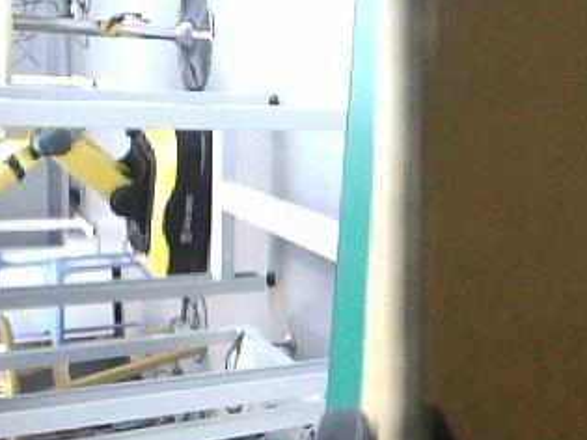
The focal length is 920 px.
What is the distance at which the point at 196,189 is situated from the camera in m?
3.675

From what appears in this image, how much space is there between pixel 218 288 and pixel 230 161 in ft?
1.598

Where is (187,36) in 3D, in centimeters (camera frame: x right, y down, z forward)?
(-41.1, -71.9, 367.8)

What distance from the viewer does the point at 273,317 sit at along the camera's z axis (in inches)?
136.12

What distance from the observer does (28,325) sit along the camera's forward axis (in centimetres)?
427.6

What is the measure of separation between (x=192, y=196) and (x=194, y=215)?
0.243 ft

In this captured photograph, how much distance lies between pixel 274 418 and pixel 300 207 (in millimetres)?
659

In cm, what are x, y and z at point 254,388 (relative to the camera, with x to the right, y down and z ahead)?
(-11.0, 48.0, 262.7)

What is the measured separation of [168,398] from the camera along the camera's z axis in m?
2.416

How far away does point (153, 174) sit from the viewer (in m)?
3.934

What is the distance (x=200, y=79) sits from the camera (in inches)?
141.54

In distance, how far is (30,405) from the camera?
222.3 cm

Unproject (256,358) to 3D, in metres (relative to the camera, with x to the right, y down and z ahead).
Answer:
(-0.137, 0.516, 3.435)

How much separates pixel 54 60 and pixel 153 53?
1.272 metres

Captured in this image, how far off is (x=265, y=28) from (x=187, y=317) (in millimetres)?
1609

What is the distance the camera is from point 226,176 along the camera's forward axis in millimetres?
3565

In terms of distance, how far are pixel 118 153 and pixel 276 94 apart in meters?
1.704

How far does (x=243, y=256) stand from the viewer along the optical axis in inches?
146.89
